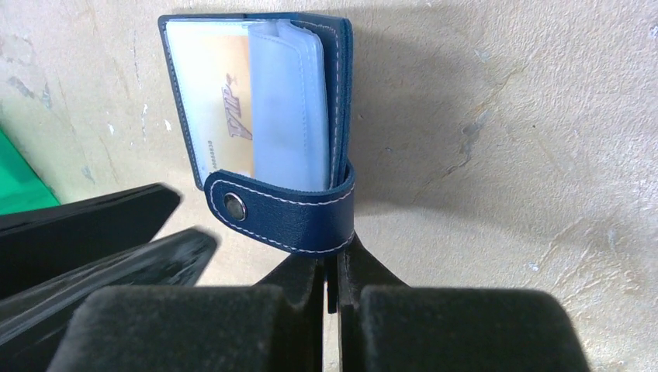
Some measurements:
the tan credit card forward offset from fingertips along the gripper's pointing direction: 7.1 cm
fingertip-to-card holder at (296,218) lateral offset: left by 0.9 cm
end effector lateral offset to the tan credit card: left by 5.8 cm
